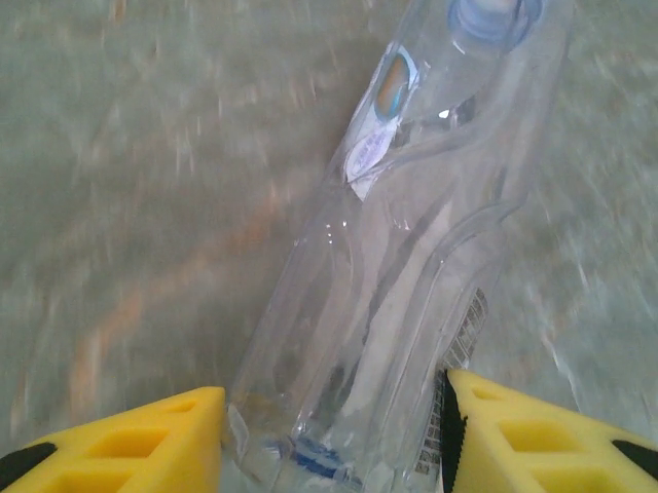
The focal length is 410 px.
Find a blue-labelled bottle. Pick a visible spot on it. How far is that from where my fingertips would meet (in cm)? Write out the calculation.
Where the fingertips would meet: at (329, 396), depth ~ 9.4 cm
Blue-labelled bottle: at (469, 79), depth ~ 16.4 cm
Ahead = object depth - fingertip depth = 16.4 - 9.4 = 7.0 cm
Right of the fingertips ~ 5.8 cm
Down from the fingertips ~ -10.3 cm
Total distance = sqrt(ahead**2 + right**2 + down**2) = sqrt(7.0**2 + 5.8**2 + (-10.3)**2) = 13.7 cm
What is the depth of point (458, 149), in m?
0.156
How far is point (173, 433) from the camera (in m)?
0.068
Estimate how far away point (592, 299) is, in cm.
16.3
